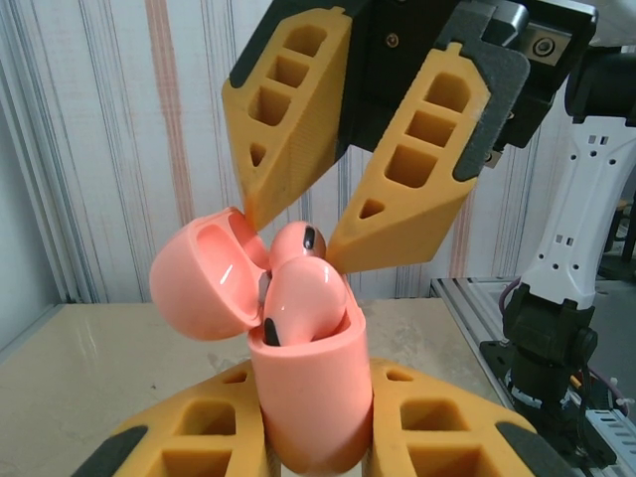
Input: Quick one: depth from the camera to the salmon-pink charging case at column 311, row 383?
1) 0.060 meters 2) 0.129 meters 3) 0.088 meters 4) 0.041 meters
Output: 1) 0.060 meters
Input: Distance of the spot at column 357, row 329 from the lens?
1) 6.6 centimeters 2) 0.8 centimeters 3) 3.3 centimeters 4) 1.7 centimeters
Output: 1) 6.6 centimeters
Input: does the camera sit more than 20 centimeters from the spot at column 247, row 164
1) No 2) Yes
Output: 1) No
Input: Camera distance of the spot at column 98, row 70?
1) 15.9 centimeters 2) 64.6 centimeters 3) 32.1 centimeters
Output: 2) 64.6 centimeters
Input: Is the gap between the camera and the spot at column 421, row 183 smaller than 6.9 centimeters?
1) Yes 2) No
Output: 2) No
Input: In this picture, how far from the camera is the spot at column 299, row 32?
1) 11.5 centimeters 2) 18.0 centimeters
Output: 1) 11.5 centimeters
